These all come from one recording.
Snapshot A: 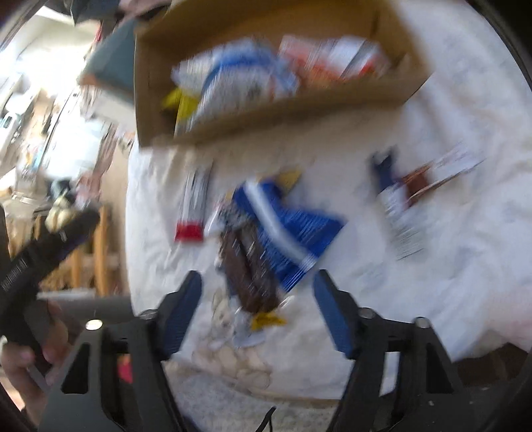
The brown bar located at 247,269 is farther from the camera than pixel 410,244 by 54 millimeters.
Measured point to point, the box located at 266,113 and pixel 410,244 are 163 millimeters apart.
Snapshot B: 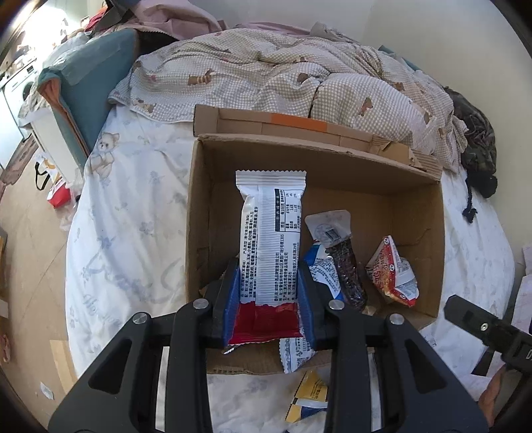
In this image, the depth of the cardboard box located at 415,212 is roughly 231 millimeters.
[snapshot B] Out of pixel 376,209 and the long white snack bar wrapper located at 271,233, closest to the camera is the long white snack bar wrapper located at 271,233.
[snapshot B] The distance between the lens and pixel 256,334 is 100 millimeters.
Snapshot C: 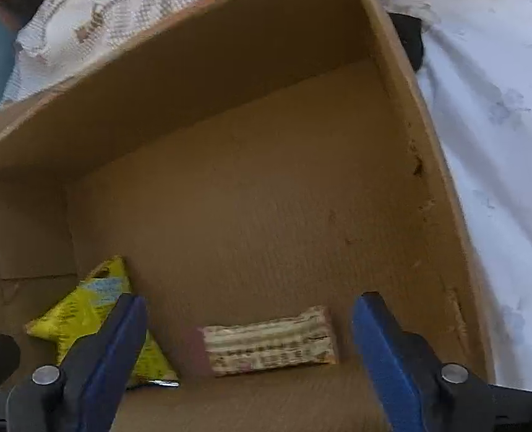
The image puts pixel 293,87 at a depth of 231 millimeters.
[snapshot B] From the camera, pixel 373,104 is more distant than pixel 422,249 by 129 millimeters.
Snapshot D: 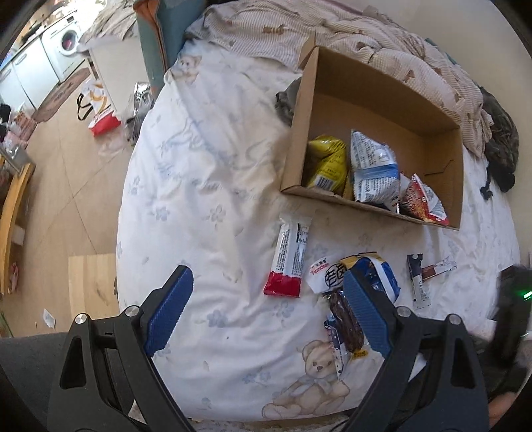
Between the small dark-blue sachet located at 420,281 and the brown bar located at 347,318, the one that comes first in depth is the brown bar.
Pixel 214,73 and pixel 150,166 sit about 258 millimeters from each other.
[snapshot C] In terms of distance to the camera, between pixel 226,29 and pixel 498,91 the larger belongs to pixel 498,91.
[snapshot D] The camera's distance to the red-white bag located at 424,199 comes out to 225 millimeters.
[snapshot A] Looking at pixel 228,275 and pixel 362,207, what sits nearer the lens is pixel 362,207.
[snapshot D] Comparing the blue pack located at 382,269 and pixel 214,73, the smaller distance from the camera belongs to the blue pack located at 382,269.
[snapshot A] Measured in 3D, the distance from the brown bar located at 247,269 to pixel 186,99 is 190 millimeters.
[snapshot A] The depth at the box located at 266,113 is 160 millimeters.
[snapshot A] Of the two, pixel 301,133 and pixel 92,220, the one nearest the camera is pixel 92,220.
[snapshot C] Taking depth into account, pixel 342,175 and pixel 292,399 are 128 millimeters apart.
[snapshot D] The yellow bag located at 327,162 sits 220 millimeters from the camera.
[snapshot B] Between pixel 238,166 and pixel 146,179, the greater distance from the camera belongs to pixel 146,179.
